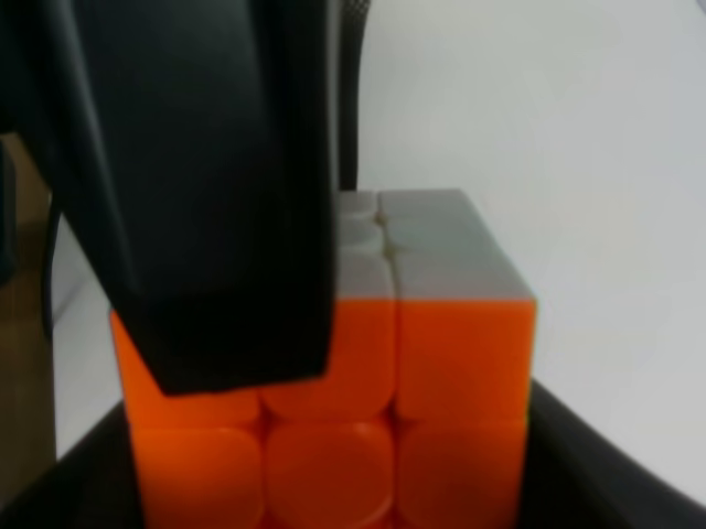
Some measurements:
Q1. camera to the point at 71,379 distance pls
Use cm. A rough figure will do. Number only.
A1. 38

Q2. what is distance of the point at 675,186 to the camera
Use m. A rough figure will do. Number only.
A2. 0.42

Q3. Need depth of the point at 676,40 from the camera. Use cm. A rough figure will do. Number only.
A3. 43

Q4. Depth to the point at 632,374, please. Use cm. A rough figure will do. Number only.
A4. 41

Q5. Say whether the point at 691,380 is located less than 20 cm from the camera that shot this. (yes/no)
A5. No.

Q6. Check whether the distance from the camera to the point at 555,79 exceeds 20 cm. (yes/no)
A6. Yes.

